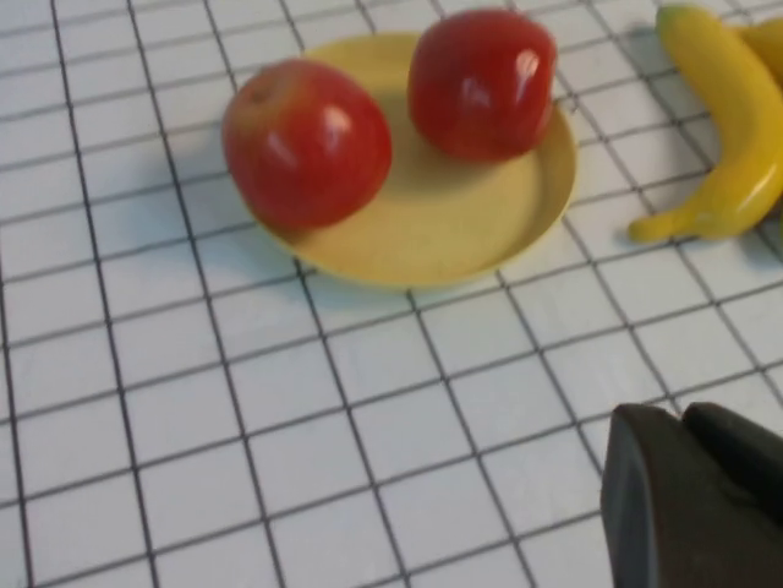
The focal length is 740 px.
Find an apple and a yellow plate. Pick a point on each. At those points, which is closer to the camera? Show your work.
Apple: at (306, 131), depth ≈ 32.2 cm
Yellow plate: at (447, 219), depth ≈ 38.7 cm
Depths: 32.2 < 38.7
Closer: apple
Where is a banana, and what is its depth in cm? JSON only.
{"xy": [724, 72], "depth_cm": 40.8}
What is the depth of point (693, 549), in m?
0.075
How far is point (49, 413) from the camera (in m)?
0.335
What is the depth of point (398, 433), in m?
0.329
